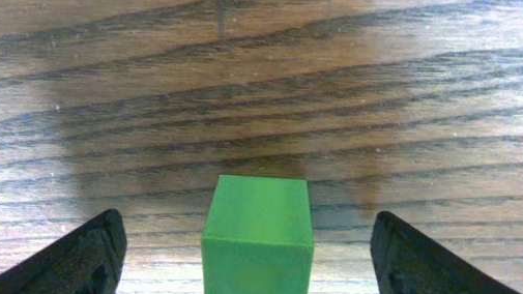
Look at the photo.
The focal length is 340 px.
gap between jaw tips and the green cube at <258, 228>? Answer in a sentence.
The gap from the gripper tips to the green cube at <258, 228> is around 2.1cm.
